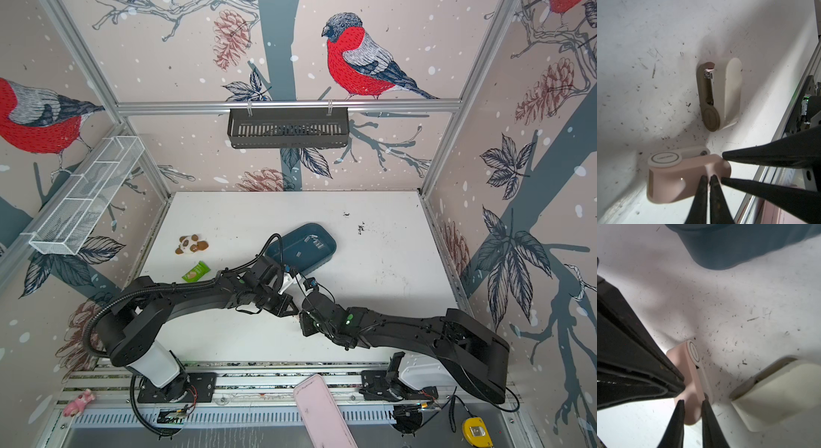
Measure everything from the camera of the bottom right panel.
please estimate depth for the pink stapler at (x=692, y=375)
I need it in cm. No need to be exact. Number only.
10
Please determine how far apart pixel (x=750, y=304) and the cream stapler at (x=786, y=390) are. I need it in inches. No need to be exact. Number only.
3
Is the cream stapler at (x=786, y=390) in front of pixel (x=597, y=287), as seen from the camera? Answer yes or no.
no
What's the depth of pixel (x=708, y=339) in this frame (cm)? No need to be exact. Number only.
14
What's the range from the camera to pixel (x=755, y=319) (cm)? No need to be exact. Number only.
13
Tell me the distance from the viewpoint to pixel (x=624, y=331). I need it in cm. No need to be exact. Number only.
6
